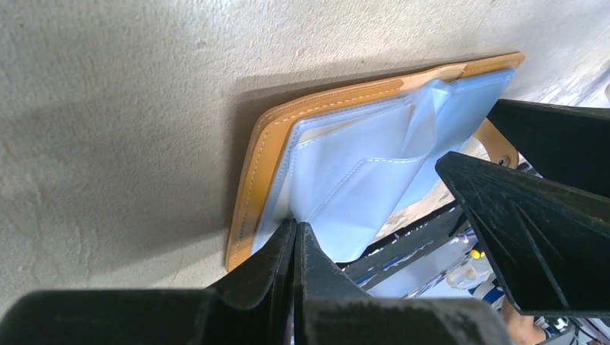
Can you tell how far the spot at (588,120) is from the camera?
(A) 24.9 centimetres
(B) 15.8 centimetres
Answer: B
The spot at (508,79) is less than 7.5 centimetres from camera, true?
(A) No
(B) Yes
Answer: A
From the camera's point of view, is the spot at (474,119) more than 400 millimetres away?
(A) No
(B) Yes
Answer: A
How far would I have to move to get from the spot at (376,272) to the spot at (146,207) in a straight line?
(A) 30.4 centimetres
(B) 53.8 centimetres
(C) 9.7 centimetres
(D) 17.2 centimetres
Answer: A
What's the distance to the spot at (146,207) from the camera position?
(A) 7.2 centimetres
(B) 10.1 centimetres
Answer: B
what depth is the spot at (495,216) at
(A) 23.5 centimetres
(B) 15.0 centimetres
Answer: B
